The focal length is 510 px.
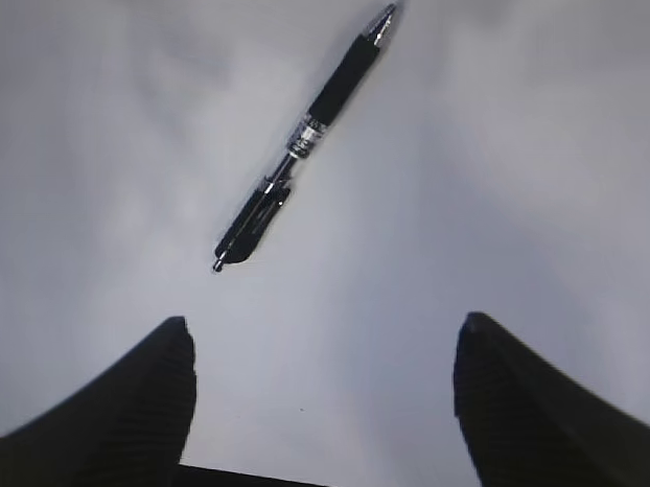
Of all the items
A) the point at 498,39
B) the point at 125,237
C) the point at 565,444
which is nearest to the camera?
the point at 565,444

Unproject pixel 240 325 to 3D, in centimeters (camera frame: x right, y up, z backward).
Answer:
(-4.5, -4.4, -27.5)

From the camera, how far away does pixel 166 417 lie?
3.97 inches

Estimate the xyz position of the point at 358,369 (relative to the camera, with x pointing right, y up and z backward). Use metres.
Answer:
(0.018, -0.066, -0.271)

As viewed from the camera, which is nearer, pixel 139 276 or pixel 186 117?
pixel 186 117

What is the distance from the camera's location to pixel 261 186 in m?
0.234

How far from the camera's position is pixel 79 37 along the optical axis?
0.767ft

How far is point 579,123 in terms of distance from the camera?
207 mm

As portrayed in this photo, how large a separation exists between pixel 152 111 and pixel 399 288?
0.475ft

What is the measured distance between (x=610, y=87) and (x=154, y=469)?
20.4 cm

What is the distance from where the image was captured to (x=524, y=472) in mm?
86

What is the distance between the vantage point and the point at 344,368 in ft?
0.894

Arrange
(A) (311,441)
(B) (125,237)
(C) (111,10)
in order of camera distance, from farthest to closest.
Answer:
(A) (311,441), (B) (125,237), (C) (111,10)

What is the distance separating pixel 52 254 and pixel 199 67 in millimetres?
136

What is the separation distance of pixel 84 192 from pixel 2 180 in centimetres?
4.7

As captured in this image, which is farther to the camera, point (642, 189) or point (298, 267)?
point (298, 267)

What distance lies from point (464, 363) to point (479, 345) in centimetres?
1.1

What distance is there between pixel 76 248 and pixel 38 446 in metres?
0.230

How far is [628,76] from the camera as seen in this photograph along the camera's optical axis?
19.7 centimetres

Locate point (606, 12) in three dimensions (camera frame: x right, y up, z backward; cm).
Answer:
(10.6, 8.7, -19.1)

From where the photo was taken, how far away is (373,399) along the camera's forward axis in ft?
0.907

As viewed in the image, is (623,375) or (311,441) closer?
(623,375)

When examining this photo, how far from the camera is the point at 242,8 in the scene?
0.215 meters
